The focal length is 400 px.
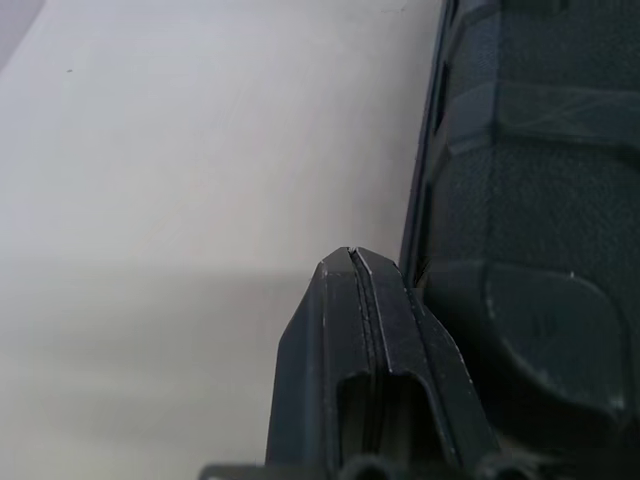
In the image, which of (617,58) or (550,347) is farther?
(617,58)

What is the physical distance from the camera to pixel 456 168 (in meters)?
0.08

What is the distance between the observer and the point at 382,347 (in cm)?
6.1

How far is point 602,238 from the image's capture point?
0.227ft

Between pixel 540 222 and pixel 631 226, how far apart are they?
0.053 feet

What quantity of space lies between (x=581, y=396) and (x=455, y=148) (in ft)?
0.17

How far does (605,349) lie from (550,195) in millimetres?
29

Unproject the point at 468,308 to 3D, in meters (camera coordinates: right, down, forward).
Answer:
(0.026, 0.012, 0.069)

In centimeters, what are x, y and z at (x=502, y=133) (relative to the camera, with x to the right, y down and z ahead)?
(3.7, -2.2, 7.9)

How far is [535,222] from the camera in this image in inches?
2.80

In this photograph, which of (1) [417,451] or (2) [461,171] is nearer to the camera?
(1) [417,451]

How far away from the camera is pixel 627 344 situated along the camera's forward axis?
6.1 centimetres

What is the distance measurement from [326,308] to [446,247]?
0.091ft

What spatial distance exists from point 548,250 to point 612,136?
29mm

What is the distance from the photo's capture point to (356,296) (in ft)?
0.23

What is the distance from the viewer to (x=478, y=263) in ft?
0.23

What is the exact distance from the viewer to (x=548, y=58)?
87 mm

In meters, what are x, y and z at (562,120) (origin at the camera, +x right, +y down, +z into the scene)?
(0.049, -0.025, 0.079)

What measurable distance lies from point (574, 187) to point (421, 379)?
4.8cm

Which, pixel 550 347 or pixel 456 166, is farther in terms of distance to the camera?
pixel 456 166

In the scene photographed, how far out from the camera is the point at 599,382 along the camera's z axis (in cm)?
5.9
